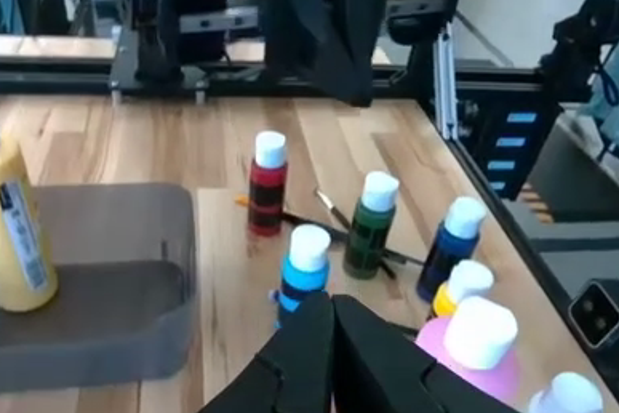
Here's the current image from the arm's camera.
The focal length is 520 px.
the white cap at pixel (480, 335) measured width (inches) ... 1.1
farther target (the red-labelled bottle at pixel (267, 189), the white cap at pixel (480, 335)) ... red-labelled bottle
